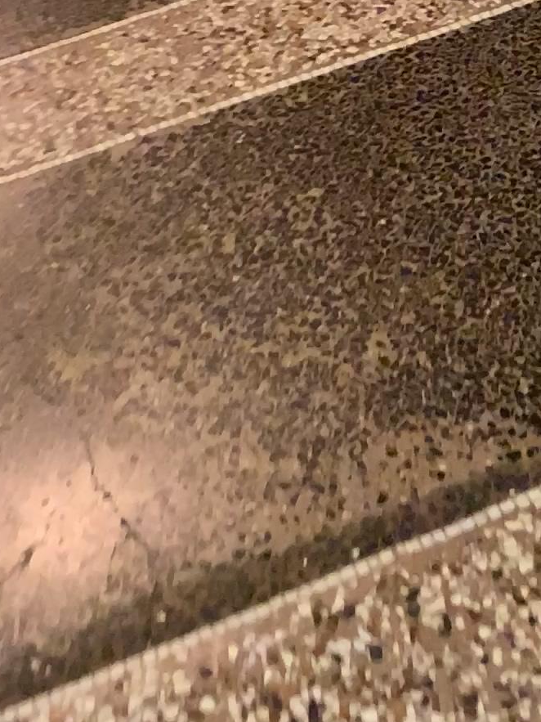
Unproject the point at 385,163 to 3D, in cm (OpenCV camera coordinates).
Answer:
(15, -26, 174)

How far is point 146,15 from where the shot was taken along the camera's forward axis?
6.58 feet

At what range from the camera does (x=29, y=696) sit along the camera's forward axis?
126 cm

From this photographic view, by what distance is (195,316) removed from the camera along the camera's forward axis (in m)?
1.57

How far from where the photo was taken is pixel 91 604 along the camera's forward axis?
4.35 feet

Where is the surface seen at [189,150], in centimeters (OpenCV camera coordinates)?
(-11, -29, 178)

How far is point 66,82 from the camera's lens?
1903 millimetres

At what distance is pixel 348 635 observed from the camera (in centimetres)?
129

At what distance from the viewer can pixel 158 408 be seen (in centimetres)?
149

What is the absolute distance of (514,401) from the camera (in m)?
1.46

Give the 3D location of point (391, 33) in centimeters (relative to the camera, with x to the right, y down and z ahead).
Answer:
(18, -49, 194)

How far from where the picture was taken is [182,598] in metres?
1.33
